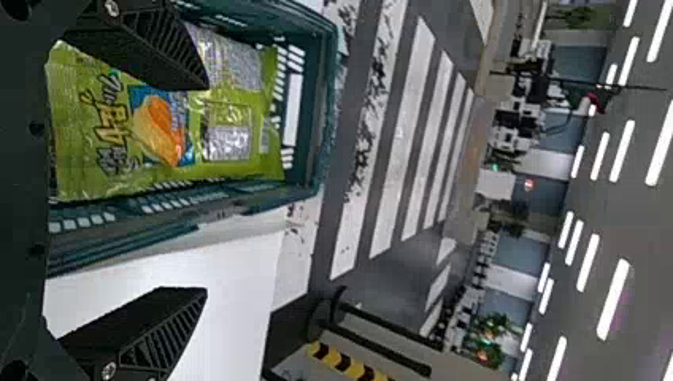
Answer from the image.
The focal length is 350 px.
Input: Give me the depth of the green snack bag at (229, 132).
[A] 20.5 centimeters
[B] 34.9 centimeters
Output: B
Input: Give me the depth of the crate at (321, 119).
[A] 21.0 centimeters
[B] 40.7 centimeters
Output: B
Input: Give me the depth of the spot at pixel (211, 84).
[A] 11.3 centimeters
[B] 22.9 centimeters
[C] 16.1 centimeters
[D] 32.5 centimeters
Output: D
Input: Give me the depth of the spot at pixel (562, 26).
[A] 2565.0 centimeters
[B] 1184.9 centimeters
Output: B
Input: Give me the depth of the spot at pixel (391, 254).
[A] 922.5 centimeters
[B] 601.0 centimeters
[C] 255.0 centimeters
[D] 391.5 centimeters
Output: D
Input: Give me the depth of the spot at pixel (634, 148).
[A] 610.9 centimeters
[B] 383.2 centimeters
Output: A
